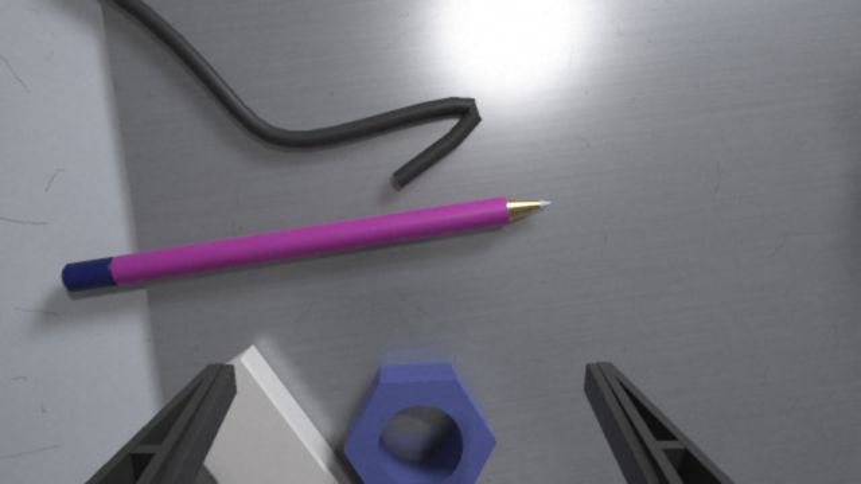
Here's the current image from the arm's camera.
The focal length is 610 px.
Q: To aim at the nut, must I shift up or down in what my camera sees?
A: Down.
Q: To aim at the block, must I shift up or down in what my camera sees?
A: Down.
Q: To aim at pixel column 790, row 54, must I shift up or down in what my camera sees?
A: Up.
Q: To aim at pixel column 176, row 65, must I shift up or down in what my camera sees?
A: Up.
